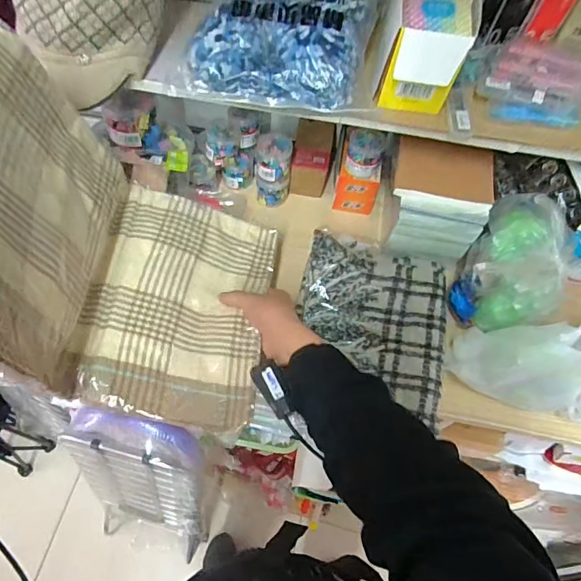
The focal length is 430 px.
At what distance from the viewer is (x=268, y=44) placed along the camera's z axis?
577mm

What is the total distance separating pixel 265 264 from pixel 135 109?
0.348 m

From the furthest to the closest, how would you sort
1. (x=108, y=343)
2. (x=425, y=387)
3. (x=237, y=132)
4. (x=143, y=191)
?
(x=237, y=132) → (x=143, y=191) → (x=425, y=387) → (x=108, y=343)

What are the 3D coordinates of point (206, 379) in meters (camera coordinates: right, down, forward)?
(-0.114, 0.121, 0.553)

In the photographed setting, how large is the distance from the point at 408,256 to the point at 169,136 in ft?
1.607

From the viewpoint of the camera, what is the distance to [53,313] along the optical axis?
444mm

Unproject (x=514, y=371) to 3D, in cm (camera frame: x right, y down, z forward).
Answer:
(29.6, 11.2, 59.7)

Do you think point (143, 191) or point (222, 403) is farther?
point (143, 191)

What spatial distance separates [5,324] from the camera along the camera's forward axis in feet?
1.187

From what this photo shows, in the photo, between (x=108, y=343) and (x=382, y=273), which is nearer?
(x=108, y=343)

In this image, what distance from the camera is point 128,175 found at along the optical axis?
0.688m

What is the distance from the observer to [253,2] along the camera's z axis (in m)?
0.578

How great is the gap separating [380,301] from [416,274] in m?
0.077

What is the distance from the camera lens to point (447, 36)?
55.4 centimetres

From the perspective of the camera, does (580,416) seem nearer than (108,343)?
No

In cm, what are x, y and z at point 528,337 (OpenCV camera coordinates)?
(30.8, 6.7, 59.5)

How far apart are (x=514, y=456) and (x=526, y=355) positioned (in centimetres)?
39.7

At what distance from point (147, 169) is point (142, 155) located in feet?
0.177

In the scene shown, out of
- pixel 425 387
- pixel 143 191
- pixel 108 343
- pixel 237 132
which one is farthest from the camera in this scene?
pixel 237 132

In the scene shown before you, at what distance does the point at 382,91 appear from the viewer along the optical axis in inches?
24.55

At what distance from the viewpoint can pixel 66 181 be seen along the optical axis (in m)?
0.507

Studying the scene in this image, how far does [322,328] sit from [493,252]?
0.261m

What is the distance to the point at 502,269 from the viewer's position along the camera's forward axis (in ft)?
2.106
